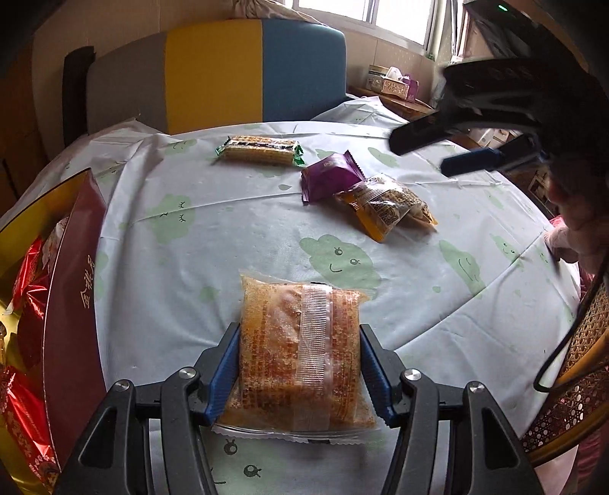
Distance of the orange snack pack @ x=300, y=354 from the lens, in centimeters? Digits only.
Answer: 9.5
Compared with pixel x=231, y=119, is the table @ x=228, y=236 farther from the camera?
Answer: Nope.
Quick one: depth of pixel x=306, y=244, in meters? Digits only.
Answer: 0.176
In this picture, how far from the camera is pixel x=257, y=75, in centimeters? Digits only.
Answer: 65.9
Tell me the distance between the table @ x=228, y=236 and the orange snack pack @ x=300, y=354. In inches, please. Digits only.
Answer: 4.4
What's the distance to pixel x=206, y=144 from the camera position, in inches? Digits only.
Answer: 10.7
